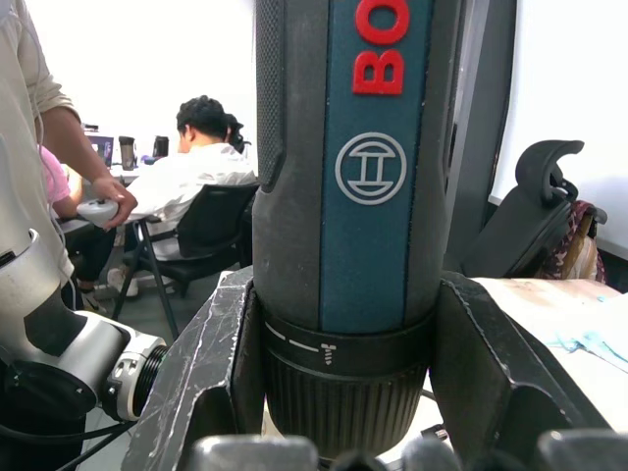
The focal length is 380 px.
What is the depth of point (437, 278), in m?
0.074
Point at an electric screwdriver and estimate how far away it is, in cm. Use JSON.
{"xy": [356, 74], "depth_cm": 5.8}
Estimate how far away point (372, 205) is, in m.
0.064
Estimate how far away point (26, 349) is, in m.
0.268
